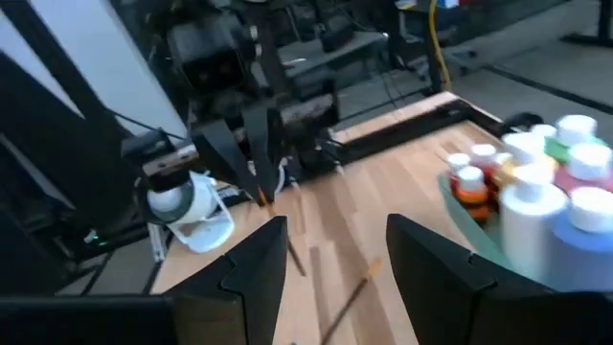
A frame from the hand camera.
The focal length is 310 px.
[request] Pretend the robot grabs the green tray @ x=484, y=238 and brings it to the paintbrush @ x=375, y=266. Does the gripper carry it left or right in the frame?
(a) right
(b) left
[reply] b
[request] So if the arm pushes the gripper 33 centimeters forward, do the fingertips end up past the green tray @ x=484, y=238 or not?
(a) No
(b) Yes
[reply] b
